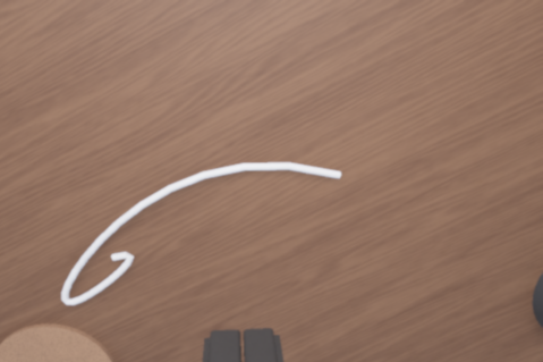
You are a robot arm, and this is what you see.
Prompt: The spot at pixel <452, 249>, left of the hand or right of it?
Response: right

Prompt: From the jaws, how far left or right is the spot at pixel <407, 255>? Use cm. Digits only. Count right as positive.
Response: 12.4

Prompt: How far past the fingertips, in the pointing direction, is the spot at pixel <226, 289>? Use cm. Digits only.
Response: 18.1

Prompt: How far does the arm still need to advance before the fingertips are even with the spot at pixel <452, 249>? Use cm. Digits only.
Response: 18.2

